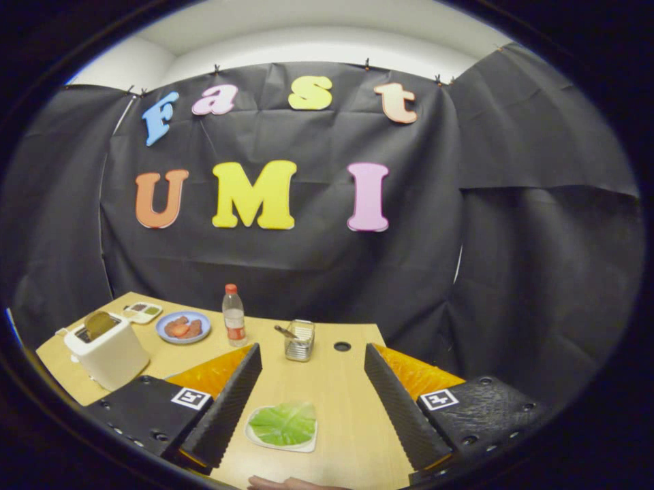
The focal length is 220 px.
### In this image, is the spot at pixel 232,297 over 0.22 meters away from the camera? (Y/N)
Y.

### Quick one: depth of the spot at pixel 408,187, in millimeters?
824 millimeters.

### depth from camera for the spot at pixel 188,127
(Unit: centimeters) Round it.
73 centimeters.

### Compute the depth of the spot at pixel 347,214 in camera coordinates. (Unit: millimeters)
842 millimeters.

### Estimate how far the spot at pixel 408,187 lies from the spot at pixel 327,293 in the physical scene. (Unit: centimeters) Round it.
61 centimeters.

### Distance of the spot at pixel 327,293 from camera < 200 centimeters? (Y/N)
Y.

